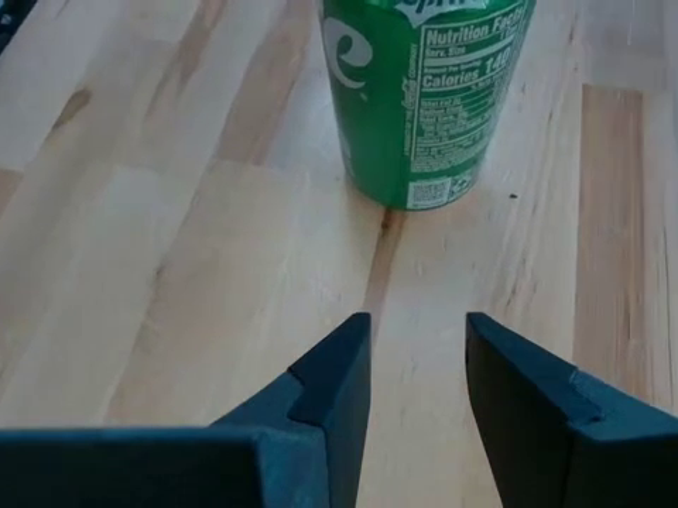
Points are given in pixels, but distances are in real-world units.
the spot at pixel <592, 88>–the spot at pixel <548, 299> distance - 12.1 centimetres
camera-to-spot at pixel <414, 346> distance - 18.3 centimetres
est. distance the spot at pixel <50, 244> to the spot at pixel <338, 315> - 13.7 centimetres
